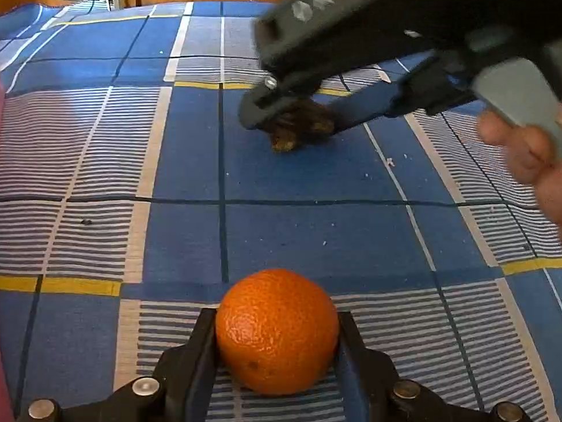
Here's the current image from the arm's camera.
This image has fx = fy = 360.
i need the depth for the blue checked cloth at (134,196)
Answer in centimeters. ~15.7 centimeters.
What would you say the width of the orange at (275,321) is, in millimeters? ~36 millimeters.
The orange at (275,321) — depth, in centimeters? ~9.6 centimeters.
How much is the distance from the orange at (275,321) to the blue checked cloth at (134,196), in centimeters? ~9.9 centimeters.
